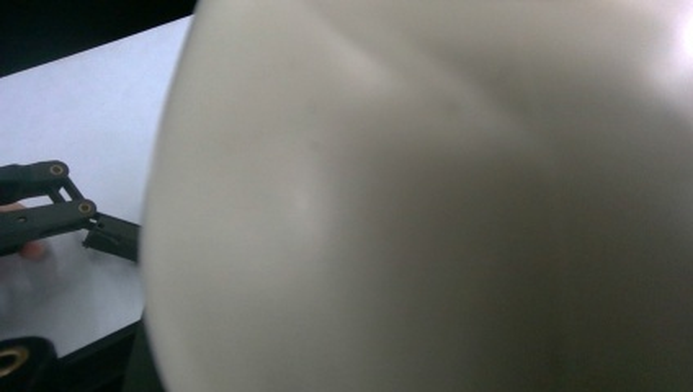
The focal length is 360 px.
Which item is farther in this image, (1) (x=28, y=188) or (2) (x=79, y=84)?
(2) (x=79, y=84)

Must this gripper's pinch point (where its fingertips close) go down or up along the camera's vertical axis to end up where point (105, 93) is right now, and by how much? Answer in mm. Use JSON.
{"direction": "up", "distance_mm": 88}

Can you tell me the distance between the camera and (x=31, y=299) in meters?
0.194

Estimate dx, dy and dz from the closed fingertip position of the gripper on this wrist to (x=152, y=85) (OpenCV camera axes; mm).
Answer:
(-167, -96, 176)

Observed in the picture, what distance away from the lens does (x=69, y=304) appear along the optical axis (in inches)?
7.59

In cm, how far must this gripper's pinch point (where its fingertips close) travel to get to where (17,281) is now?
21.7

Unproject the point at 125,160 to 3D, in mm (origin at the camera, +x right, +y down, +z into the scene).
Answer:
(-155, -24, 247)

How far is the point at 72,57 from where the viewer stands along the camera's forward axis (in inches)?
11.99

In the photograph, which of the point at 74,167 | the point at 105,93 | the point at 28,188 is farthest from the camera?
the point at 105,93

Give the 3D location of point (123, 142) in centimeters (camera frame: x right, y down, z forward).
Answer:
(-16.1, -3.8, 25.6)

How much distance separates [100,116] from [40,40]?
5.26 inches

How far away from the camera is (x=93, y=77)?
0.293m

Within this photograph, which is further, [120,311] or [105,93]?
[105,93]

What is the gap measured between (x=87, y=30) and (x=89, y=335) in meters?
0.298

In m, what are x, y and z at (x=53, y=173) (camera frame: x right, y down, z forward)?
(-0.144, -0.011, 0.173)

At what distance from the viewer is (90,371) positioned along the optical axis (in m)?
0.175

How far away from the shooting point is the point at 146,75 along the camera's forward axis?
0.967 ft

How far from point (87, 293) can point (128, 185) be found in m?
0.073

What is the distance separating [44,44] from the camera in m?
0.320

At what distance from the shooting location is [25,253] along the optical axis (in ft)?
0.680

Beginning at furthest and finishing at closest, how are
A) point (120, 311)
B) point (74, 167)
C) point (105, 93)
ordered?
1. point (105, 93)
2. point (74, 167)
3. point (120, 311)

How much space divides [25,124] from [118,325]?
0.611 feet

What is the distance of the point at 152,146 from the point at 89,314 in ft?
0.387

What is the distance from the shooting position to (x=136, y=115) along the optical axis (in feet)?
0.889

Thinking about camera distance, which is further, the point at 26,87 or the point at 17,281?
the point at 26,87

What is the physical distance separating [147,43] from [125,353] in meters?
0.267
